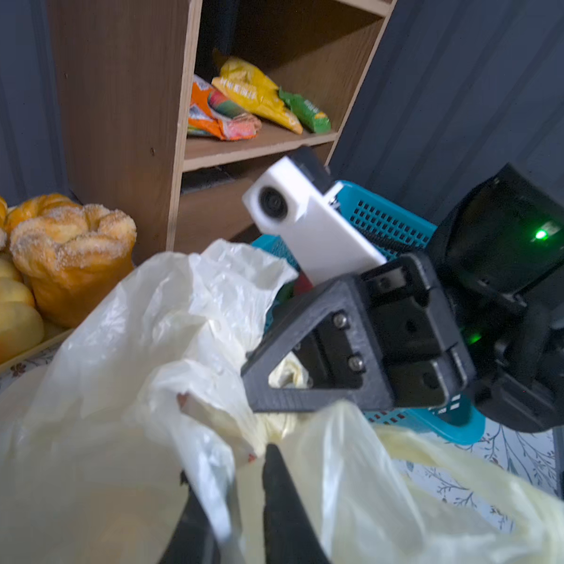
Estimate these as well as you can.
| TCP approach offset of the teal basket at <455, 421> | 0.132 m |
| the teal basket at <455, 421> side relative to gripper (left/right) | right |
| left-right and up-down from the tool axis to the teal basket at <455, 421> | right 0.189 m / down 0.138 m |
